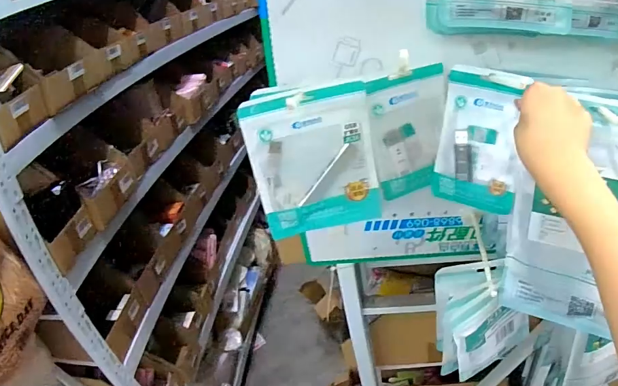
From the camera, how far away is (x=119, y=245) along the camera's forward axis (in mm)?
1061

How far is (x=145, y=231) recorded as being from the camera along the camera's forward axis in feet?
4.008

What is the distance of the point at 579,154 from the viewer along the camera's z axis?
0.266m

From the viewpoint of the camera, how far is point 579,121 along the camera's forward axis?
280mm

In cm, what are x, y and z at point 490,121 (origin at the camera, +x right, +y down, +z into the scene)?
(17.7, -7.7, 38.8)

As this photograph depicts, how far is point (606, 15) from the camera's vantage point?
0.313 meters

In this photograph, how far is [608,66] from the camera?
382mm

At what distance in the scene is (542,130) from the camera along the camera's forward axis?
28.2cm

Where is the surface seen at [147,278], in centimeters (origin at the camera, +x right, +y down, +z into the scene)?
(-49.3, 23.0, 117.1)

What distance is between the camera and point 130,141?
1155 millimetres

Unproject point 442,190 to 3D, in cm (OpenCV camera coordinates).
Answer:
(14.0, -0.4, 42.9)

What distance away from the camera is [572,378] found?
44.4 centimetres

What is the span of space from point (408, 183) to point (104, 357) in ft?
2.823

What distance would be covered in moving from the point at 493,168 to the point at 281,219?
0.734 feet
